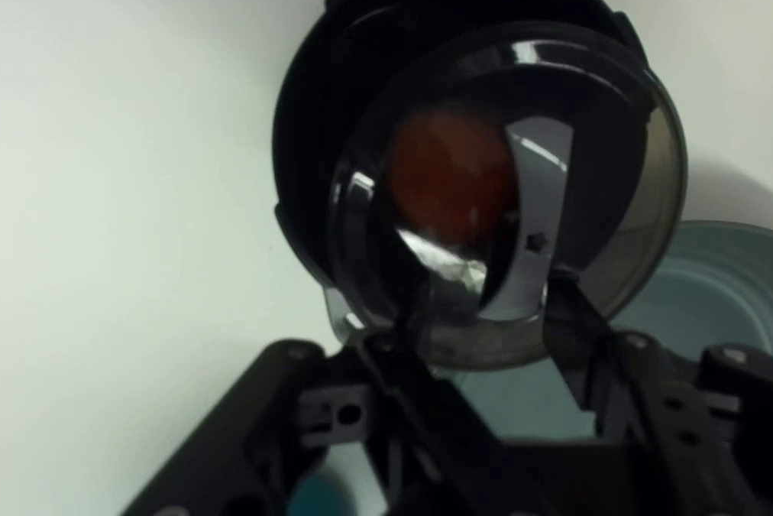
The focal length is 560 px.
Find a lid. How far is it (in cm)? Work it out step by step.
Pixel: (510, 176)
Edge pixels: (342, 295), (664, 91)
Size in the image = sqrt((664 - 342)^2 + (295 - 91)^2) = 381 px
Real size: about 10.3 cm
Depth = focal length * real size / size in the image = 560 * 10.3 / 381 = 15.1 cm
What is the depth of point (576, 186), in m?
0.158
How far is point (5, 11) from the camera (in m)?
0.211
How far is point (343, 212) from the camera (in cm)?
14.9
